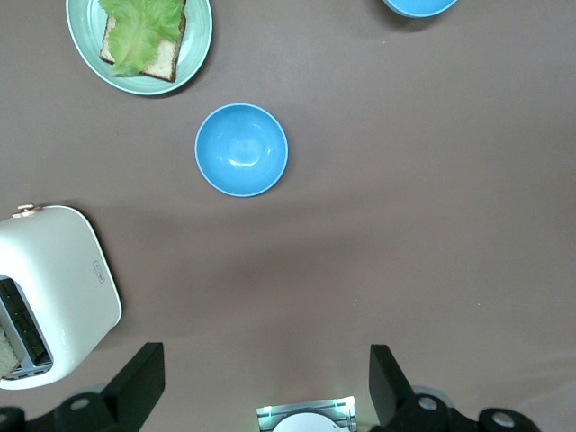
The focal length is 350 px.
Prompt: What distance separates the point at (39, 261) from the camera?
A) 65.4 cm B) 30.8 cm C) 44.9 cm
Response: C

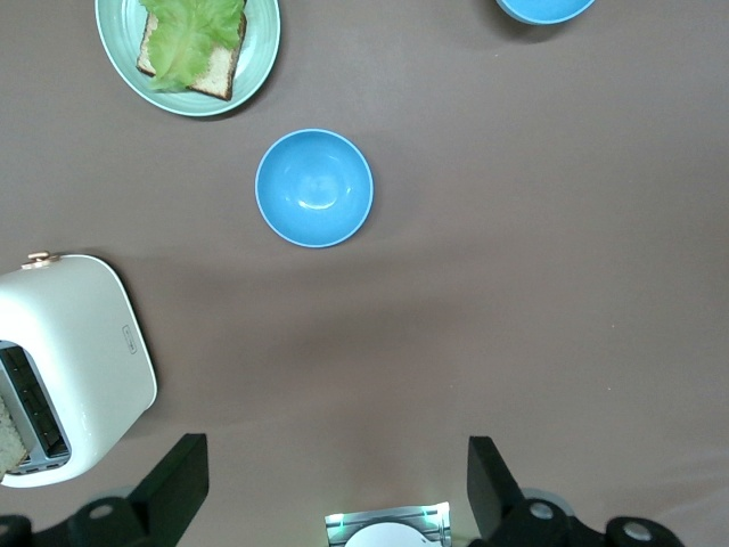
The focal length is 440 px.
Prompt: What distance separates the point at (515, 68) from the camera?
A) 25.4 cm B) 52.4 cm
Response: B

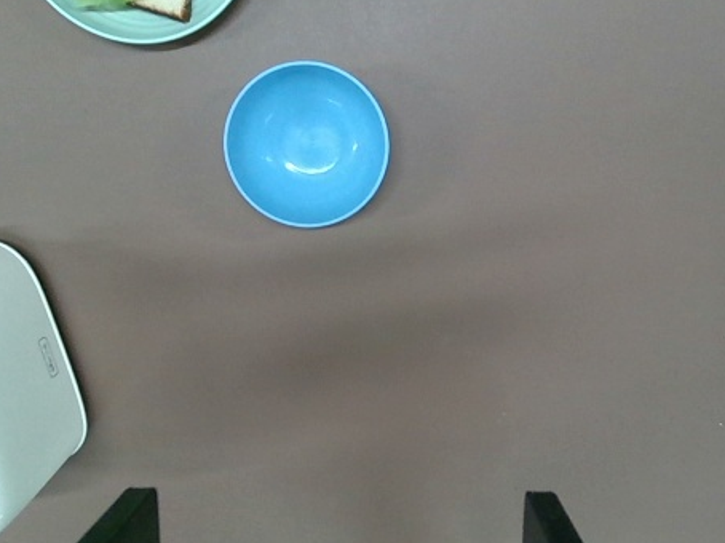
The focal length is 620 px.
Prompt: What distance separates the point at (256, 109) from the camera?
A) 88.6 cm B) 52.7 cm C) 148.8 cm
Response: B

